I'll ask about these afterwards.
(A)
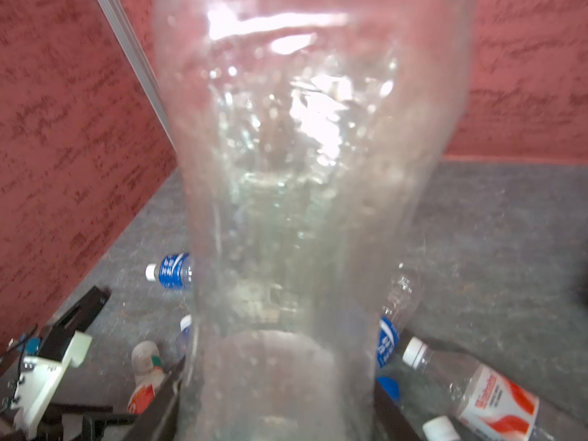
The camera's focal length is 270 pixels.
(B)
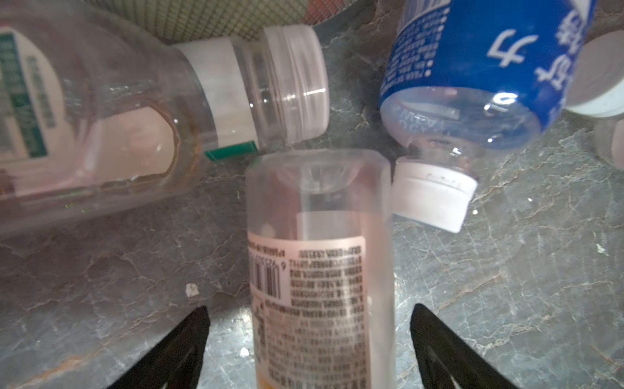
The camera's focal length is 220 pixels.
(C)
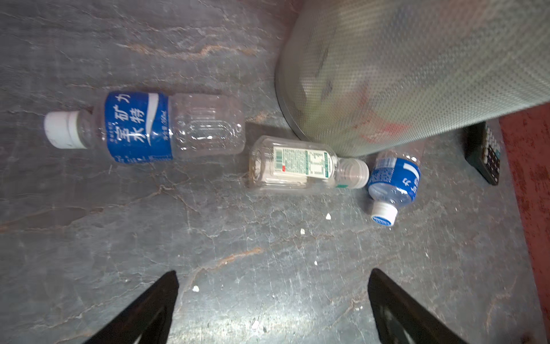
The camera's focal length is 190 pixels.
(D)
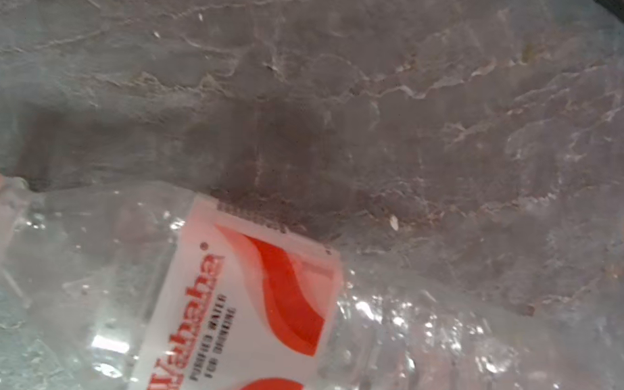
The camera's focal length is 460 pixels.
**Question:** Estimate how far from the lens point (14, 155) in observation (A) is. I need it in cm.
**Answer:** 49.3

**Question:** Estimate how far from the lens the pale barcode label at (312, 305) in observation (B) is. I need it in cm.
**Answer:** 6.6

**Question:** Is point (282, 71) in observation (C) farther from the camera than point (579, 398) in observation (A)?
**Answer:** no

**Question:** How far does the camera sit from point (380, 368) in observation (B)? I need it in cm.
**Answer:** 7.1

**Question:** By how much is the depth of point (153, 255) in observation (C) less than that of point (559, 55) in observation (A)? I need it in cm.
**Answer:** 28.2

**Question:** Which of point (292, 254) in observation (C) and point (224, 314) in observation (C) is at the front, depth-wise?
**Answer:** point (224, 314) in observation (C)

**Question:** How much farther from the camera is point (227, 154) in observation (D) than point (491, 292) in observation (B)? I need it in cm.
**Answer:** 4.9

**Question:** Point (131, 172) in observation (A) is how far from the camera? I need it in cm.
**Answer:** 75.0

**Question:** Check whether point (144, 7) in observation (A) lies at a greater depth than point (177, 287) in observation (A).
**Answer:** yes

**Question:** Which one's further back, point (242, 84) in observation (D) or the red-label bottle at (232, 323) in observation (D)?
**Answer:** point (242, 84) in observation (D)

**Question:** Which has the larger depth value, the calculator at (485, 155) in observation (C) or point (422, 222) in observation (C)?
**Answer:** calculator at (485, 155) in observation (C)

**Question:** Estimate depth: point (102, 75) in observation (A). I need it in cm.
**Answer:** 63.3

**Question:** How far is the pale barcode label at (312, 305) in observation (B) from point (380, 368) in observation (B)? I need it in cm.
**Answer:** 3.2

